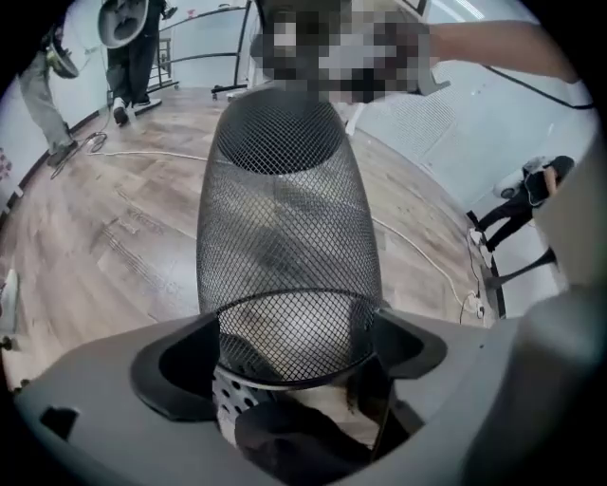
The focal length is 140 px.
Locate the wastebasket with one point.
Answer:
[285,218]

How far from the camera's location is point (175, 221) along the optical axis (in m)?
0.294

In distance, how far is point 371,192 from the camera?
0.581 m

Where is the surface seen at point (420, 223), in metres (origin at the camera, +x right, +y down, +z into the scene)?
(0.614, -0.097, 0.603)

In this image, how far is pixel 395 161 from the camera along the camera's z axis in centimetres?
95.0

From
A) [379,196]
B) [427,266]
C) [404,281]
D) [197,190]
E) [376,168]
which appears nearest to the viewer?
[197,190]

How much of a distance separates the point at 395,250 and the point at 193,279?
0.600 m

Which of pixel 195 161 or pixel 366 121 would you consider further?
pixel 366 121

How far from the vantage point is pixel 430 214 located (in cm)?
69.7

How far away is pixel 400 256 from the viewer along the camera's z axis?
450mm

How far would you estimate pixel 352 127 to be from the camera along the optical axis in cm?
84.9

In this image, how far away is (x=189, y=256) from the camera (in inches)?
10.65

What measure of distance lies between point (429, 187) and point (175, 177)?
1.675m

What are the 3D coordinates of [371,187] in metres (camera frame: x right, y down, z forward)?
(0.329, -0.256, 0.602)

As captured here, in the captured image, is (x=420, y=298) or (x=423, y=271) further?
(x=423, y=271)

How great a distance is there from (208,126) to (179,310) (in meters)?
0.837

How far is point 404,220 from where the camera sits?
561 mm

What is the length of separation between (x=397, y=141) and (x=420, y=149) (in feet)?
0.847
